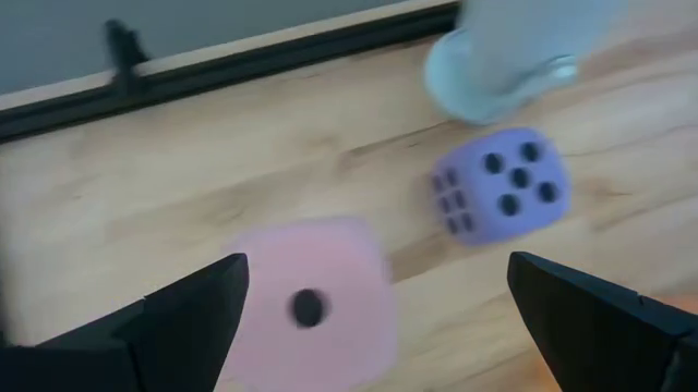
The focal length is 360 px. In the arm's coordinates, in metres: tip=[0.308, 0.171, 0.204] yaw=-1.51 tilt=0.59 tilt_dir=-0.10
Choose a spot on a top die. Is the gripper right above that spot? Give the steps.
Top die: pixel (311, 310)
Where the gripper would land: (361, 268)
Gap right in the picture ~ -0.022 m
Gap up in the picture ~ -0.019 m
Picture right, in the arm's axes = (cos(yaw), sin(yaw)) = (cos(-1.51), sin(-1.51)) = (0.061, -0.998)
Picture up, in the arm's axes = (-sin(yaw), cos(yaw)) = (0.998, 0.061)
Move = gap right * picture right + gap up * picture up = -0.022 * (0.061, -0.998) + (-0.019) * (0.998, 0.061) = (-0.020, 0.021) m
Goal = tip + move = (0.308, 0.171) + (-0.020, 0.021) = (0.288, 0.192) m
Length of the move = sqrt((-0.020)**2 + 0.021**2) = 0.029 m
Lined up (within 0.02 m)? 0.029 >= 0.02, so no
